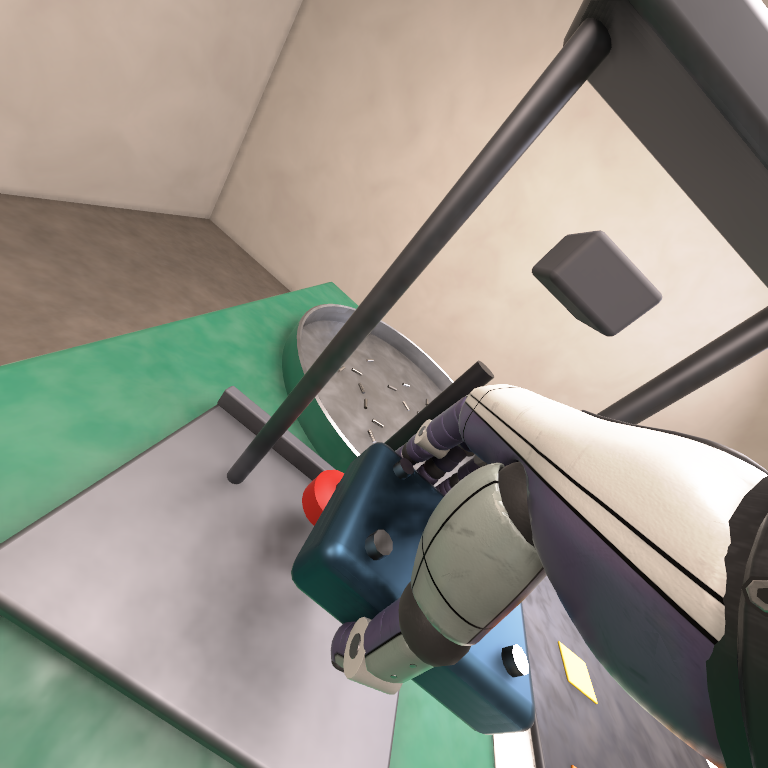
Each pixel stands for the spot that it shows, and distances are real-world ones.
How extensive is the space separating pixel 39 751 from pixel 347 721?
186 millimetres

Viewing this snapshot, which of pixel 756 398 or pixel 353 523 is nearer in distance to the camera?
pixel 353 523

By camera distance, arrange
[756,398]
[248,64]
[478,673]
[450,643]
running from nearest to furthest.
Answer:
[450,643] → [478,673] → [248,64] → [756,398]

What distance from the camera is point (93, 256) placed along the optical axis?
53.68 inches

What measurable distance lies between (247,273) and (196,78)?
98.9 centimetres

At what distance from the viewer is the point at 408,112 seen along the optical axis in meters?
1.803

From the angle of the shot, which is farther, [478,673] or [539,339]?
[539,339]

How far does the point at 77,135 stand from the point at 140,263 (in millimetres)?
538

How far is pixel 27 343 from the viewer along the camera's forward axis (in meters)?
0.964

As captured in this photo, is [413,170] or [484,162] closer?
[484,162]

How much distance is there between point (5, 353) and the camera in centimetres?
90.8

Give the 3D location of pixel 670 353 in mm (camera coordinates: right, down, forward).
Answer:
(1905, -203, 2006)

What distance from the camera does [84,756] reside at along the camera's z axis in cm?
16.7

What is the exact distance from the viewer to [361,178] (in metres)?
1.994

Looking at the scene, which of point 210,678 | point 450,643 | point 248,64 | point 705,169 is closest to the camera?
point 450,643

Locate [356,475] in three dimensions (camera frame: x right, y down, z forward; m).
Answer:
(-0.014, 0.046, 0.153)

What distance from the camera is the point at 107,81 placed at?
50.58 inches

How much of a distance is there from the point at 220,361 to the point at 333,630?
0.347 meters

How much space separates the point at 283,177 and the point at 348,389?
7.175 feet

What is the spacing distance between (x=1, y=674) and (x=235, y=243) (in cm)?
267.9

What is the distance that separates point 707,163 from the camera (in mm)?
142

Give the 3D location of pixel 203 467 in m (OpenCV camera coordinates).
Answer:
(-0.176, 0.081, 0.293)

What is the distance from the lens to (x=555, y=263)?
16.0cm
